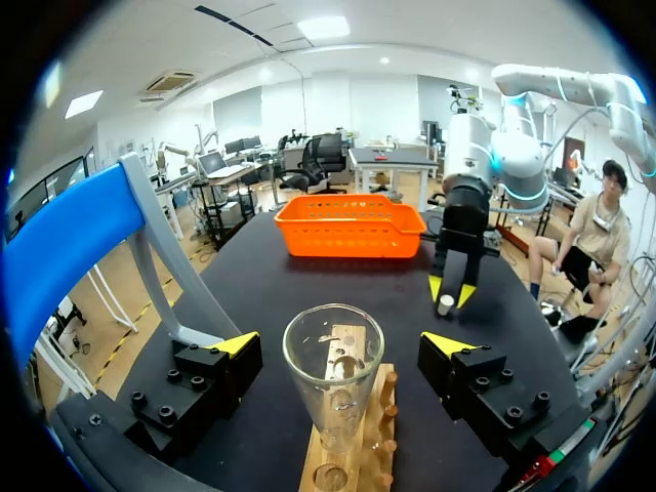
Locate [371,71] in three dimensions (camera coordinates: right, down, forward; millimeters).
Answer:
(745, -4184, 3557)

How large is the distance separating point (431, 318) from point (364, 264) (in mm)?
168

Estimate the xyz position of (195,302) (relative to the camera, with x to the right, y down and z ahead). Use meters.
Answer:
(-0.146, 0.048, 0.184)

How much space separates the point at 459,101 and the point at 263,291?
2355mm

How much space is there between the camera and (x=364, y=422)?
0.167 metres

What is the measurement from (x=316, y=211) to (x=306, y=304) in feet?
0.877

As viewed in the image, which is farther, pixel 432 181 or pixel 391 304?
pixel 432 181

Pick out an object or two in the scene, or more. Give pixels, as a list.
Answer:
- clear glass test tube [333, 382]

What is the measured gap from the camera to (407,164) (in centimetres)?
153.5

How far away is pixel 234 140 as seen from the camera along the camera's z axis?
15.701 feet

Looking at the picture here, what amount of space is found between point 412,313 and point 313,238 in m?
0.227

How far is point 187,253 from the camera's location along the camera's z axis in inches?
80.19

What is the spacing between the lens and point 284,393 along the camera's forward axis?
0.211 m

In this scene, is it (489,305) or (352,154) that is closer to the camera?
(489,305)

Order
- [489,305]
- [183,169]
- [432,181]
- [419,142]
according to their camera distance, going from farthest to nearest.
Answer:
1. [419,142]
2. [432,181]
3. [183,169]
4. [489,305]

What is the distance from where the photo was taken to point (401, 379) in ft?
0.720

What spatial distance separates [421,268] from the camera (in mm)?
398

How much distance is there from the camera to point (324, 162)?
116.52 inches
